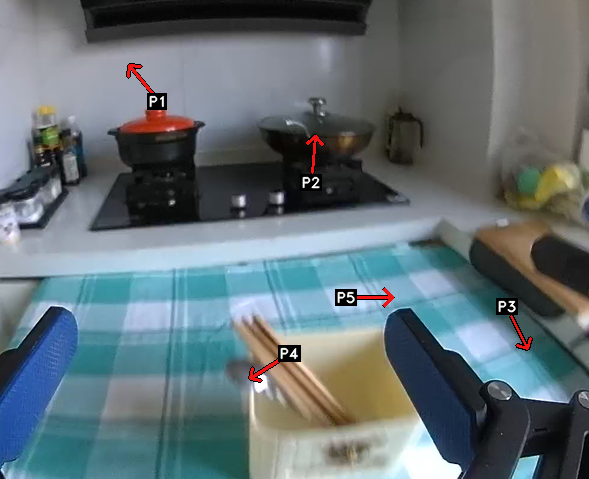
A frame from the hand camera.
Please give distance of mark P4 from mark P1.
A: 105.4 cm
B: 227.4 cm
A
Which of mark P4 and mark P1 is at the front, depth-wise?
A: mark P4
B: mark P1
A
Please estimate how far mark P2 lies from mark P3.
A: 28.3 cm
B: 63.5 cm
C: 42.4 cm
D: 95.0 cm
B
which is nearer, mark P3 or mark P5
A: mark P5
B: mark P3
B
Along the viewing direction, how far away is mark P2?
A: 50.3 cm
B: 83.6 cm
B
